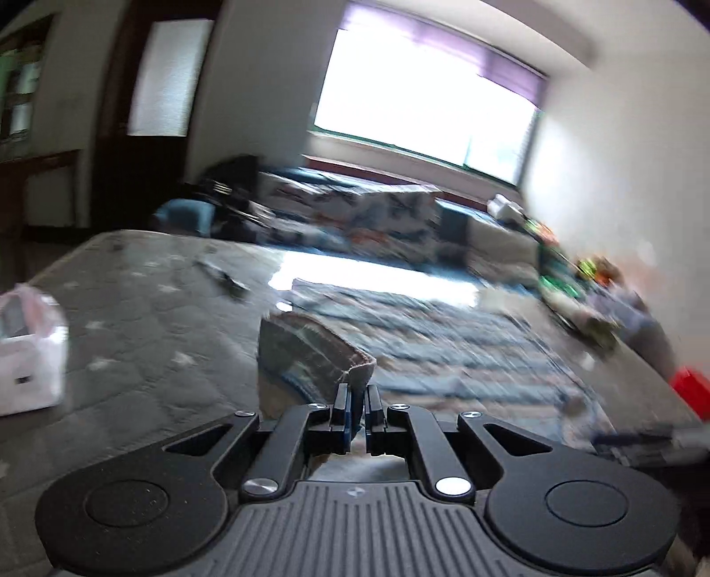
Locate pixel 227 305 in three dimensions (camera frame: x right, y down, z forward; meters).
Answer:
(-0.162, -0.008, 0.390)

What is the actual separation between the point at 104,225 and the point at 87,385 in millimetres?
2549

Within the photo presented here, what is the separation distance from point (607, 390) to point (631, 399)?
2.55 inches

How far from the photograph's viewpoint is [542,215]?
2576mm

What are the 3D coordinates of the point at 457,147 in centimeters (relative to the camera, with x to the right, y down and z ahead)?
(94.0, -154.1, 271.8)

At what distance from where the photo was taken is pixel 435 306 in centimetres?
52.9

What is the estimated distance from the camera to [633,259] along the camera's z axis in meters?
1.591

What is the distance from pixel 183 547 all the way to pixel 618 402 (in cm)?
56.8

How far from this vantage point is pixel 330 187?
1.901 metres

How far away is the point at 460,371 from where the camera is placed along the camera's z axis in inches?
14.86

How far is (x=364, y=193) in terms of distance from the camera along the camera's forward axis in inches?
74.66

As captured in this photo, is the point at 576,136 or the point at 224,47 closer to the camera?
the point at 224,47

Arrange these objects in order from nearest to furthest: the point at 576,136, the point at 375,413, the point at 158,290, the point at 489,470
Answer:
the point at 489,470, the point at 375,413, the point at 158,290, the point at 576,136

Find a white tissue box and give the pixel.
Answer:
(27, 354)

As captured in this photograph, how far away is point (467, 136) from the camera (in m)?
2.667

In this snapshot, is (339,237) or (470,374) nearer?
(470,374)

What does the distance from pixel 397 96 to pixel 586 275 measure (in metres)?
2.145

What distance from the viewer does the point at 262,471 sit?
65 millimetres
